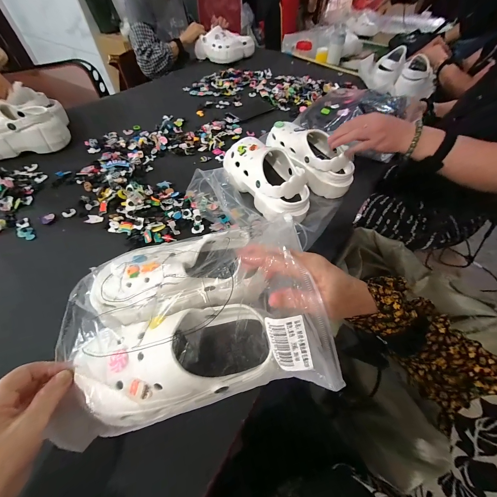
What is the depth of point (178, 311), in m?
0.216
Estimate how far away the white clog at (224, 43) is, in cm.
106.6
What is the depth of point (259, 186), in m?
0.448
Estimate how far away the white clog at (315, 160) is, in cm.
55.9
